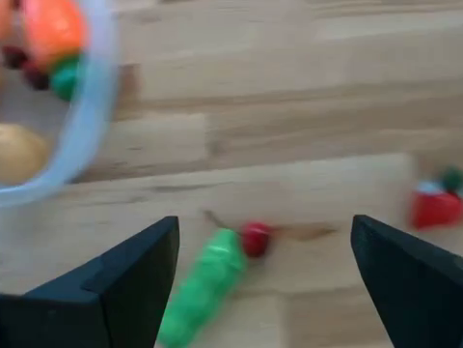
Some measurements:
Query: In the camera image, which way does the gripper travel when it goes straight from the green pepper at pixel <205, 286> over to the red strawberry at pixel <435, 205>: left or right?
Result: right
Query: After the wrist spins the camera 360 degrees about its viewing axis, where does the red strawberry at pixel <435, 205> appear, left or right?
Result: right
